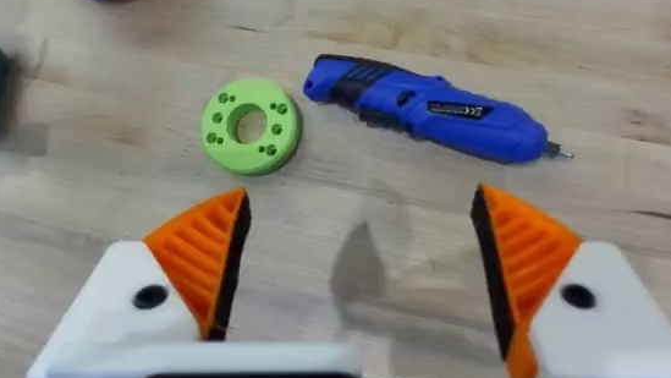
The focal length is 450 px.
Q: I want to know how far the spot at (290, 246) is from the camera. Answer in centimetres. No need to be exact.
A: 40 centimeters
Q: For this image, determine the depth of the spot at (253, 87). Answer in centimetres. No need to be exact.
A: 41 centimeters
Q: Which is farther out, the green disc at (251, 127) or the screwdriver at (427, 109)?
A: The green disc
